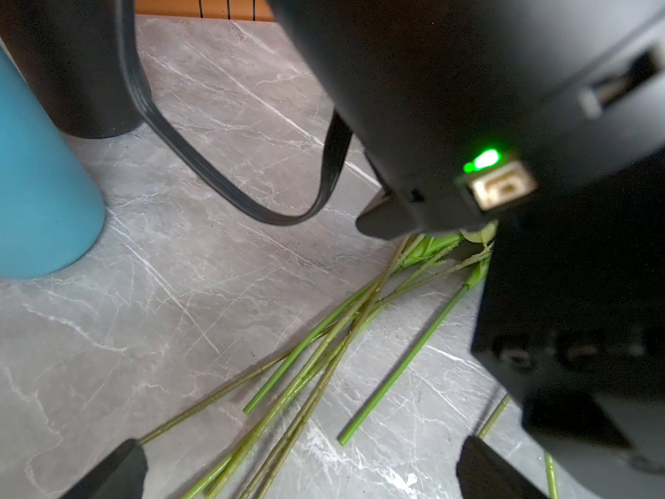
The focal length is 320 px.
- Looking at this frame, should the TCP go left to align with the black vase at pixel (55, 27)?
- Yes
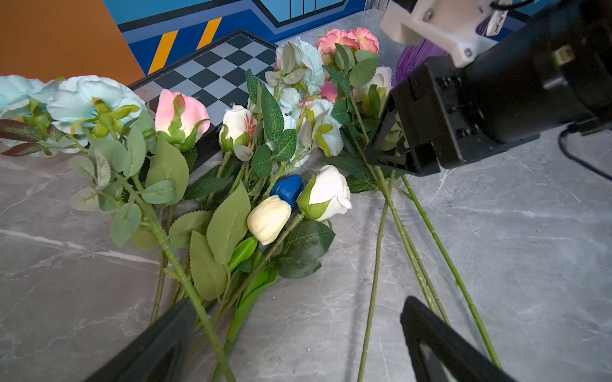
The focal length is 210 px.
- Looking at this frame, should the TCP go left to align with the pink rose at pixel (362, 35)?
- No
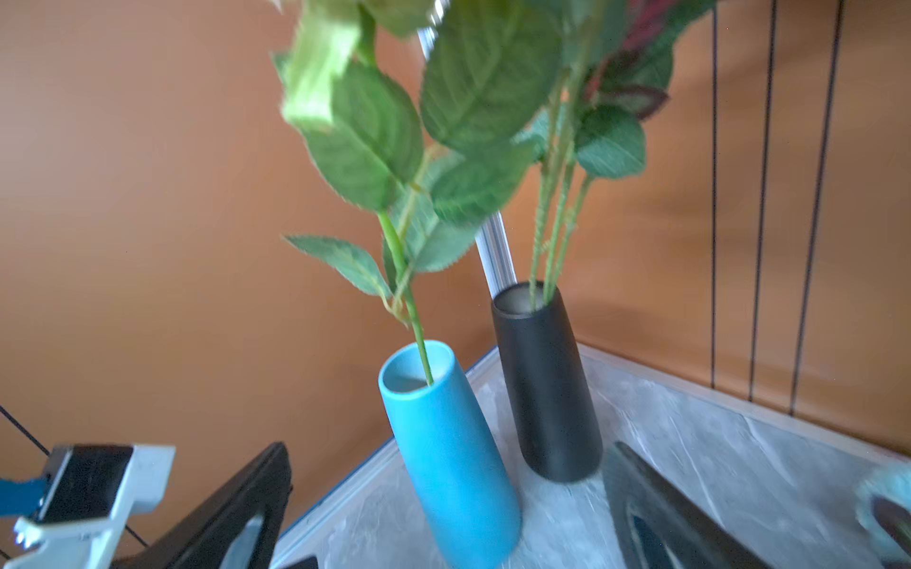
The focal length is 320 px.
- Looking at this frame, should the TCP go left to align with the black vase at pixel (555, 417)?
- No
